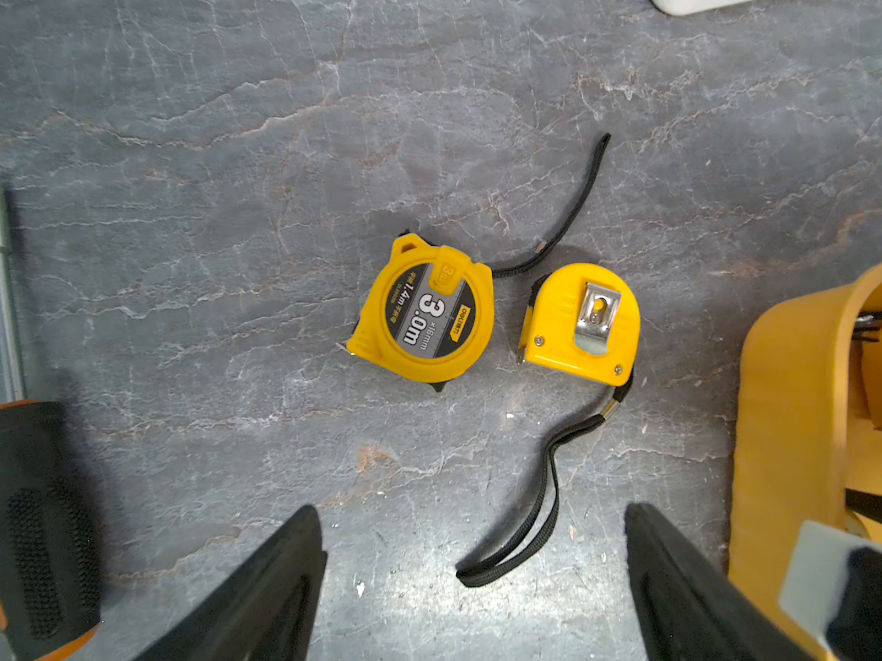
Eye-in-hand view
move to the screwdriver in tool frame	left 16.5 centimetres, down 5.5 centimetres, forward 2.4 centimetres
